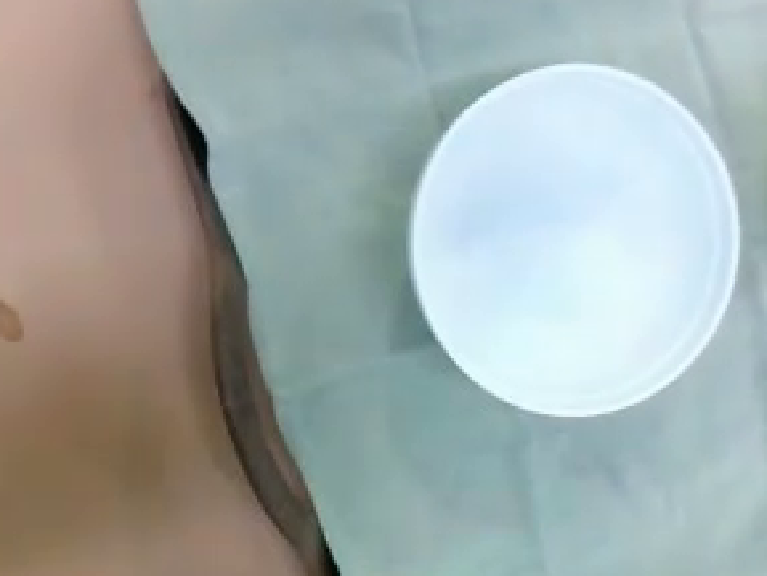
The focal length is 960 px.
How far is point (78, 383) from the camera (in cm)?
34.9
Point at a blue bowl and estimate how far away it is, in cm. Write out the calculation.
Pixel: (579, 240)
Edges: (574, 65), (574, 418)
Apparent size = 418 - 65 = 353 px
Real size ≈ 11.5 cm
Depth = focal length * real size / apparent size = 960 * 11.5 / 353 = 31.3 cm
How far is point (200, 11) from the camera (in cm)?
29.8
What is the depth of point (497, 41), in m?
0.322
